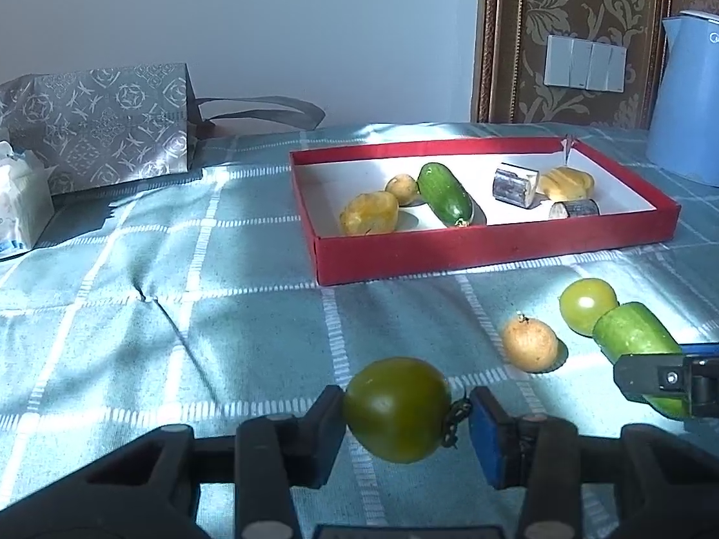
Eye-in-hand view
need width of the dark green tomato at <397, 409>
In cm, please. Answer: 3.2 centimetres.
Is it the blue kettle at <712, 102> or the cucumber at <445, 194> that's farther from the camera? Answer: The blue kettle.
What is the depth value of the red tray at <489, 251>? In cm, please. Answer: 32.8 centimetres.
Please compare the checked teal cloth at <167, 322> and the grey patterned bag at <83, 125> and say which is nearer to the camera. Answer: The checked teal cloth.
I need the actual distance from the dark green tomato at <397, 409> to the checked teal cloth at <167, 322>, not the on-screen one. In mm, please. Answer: 194 millimetres.
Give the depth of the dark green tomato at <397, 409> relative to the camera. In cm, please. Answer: 13.2 centimetres.
